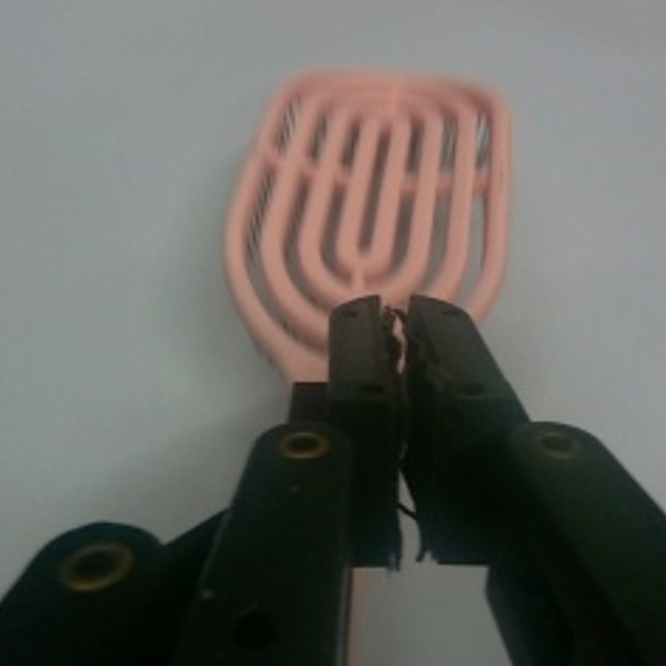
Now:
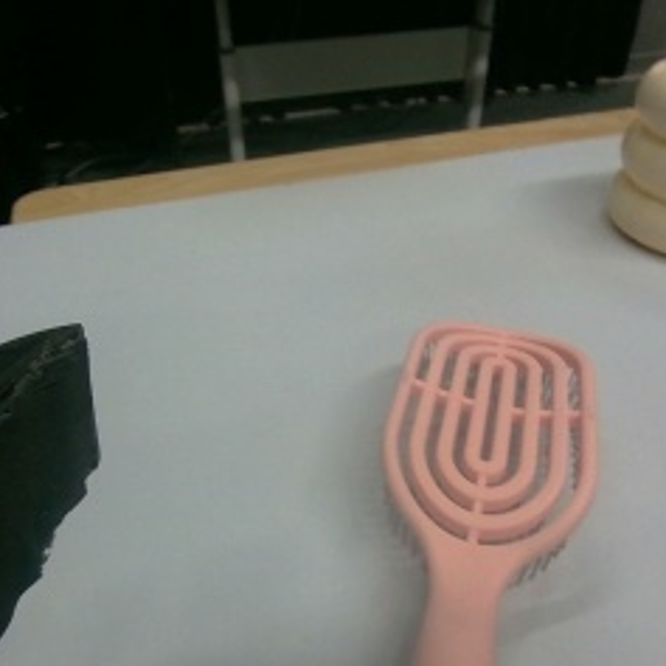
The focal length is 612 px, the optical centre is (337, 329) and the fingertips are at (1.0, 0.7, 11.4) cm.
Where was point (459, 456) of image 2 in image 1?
[328, 248]
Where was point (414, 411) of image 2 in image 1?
[268, 198]
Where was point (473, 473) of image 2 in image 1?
[346, 267]
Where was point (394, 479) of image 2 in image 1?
[239, 286]
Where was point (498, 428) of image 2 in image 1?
[382, 207]
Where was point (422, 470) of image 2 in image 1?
[278, 272]
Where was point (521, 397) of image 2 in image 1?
[414, 163]
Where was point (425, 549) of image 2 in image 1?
[280, 366]
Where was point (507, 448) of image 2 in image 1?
[392, 230]
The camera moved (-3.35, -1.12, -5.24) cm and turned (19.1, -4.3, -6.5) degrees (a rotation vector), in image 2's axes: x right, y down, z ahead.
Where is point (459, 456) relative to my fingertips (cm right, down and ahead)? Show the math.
Same point in image 1: (328, 248)
Lens distortion: small
Without the rotation = (328, 248) rotated by (-19.1, 4.3, 6.5) degrees = (372, 456)
Disparity in x = 372 − 459 = -87 px
Pixels from centre = 372 − 337 = 35 px
Depth = (focal length × move right − pixels from centre × move ahead) / disparity = (612 × (-3.35) − 35 × (-5.24)) / (-87) = (-2050.2 − (-183.4)) / (-87) = -1866.8 / (-87) = 21.5 cm
Right of the camera = (x − centre x) × depth / focal length = (459 − 337) × 21.5 / 612 = 4.3 cm
Down from the camera = (y − centre y) × depth / focal length = (456 − 329) × 21.5 / 612 = 4.5 cm
From the fingertips = (right, down, depth) − fingertips = (4.3, 4.5, 21.5) − (1.0, 0.7, 11.4) = (3.3, 3.8, 10.1) cm
Between the fingers? no
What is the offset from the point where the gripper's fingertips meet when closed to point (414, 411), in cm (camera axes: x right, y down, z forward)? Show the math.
Same point in image 1: (268, 198)
Lens distortion: small
Without the rotation = (268, 198) rotated by (-19.1, 4.3, 6.5) degrees = (319, 400)
Disparity in x = 319 − 414 = -95 px
Pixels from centre = 319 − 337 = -18 px
Depth = (focal length × move right − pixels from centre × move ahead) / disparity = (612 × (-3.35) − (-18) × (-5.24)) / (-95) = (-2050.2 − 94.32) / (-95) = -2144.52 / (-95) = 22.6 cm
Right of the camera = (x − centre x) × depth / focal length = (414 − 337) × 22.6 / 612 = 2.8 cm
Down from the camera = (y − centre y) × depth / focal length = (411 − 329) × 22.6 / 612 = 3.0 cm
From the fingertips = (right, down, depth) − fingertips = (2.8, 3.0, 22.6) − (1.0, 0.7, 11.4) = (1.8, 2.3, 11.2) cm
Between the fingers? no
